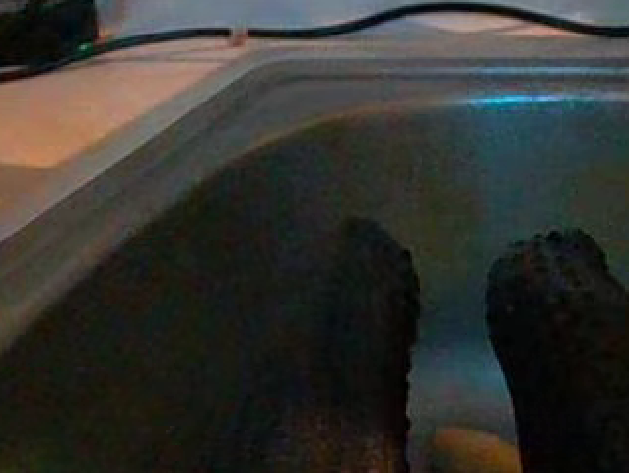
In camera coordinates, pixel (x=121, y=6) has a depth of 0.501 m.
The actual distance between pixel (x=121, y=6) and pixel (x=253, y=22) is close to 0.090 m.
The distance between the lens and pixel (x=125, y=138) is 0.357 m.
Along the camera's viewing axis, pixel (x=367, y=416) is 0.067 m out.
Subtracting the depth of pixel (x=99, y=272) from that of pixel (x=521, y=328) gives -0.180 m.
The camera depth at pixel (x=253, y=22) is 0.471 m.
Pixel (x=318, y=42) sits 0.450 m from the camera.
